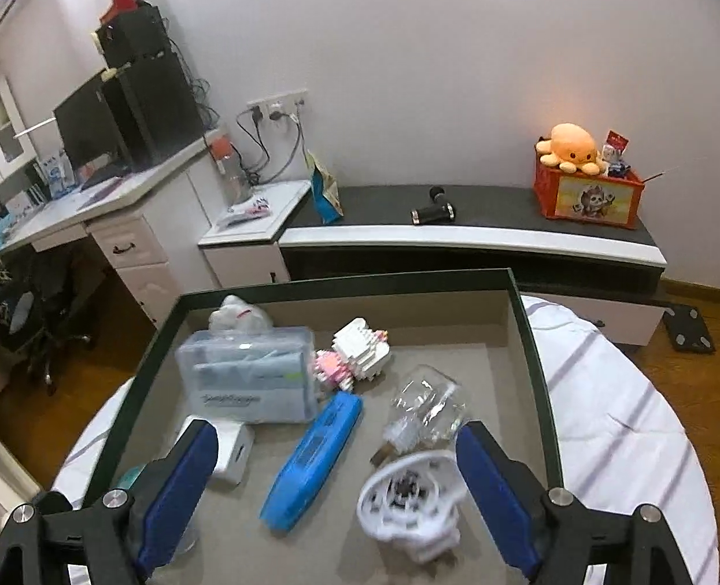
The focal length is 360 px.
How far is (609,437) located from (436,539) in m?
0.14

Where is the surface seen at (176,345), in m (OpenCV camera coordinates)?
(-0.158, 0.043, 0.277)

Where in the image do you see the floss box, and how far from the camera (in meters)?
(249,378), 0.215 meters

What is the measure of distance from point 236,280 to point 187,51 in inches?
36.35

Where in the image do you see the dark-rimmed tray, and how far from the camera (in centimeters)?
(526, 343), 20.3 centimeters

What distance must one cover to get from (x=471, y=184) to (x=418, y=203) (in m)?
0.23

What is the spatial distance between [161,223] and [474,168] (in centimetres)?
102.1

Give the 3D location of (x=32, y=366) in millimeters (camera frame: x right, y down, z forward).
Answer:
(-1843, 356, 1347)

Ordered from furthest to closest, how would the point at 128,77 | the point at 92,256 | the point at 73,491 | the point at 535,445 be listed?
the point at 92,256 > the point at 128,77 > the point at 73,491 > the point at 535,445

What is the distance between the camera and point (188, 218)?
107.0cm

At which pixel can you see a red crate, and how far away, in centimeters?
(587, 196), 85.4 centimeters

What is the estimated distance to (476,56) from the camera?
870 millimetres

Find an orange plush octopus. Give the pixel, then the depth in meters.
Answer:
[573, 147], 0.790 meters

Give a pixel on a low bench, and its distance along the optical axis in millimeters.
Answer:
[468, 237], 913 millimeters

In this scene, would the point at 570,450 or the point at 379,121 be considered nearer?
the point at 570,450

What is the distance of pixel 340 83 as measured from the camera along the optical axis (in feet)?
3.38

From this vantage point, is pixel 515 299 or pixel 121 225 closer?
pixel 515 299

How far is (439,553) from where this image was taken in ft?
0.51

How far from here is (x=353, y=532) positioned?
0.570 feet

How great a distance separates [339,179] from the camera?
4.151 feet

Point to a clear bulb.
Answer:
[426, 405]

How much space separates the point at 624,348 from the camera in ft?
3.10

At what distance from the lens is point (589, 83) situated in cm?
80.1
